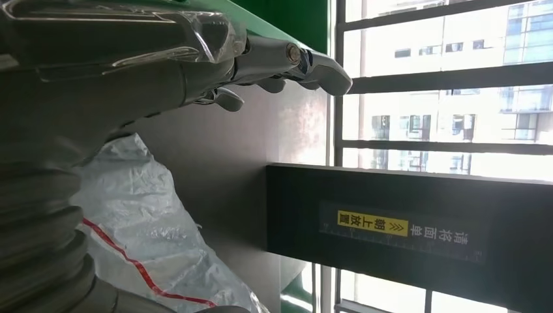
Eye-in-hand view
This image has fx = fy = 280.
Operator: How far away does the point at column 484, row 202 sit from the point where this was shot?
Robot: Depth: 299 millimeters.
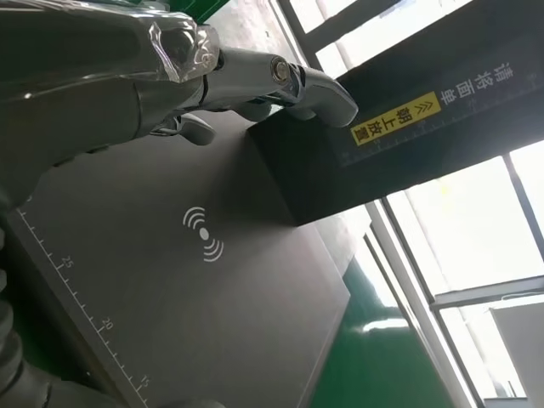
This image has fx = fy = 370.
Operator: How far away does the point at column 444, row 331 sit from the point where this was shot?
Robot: Depth: 3087 millimeters.
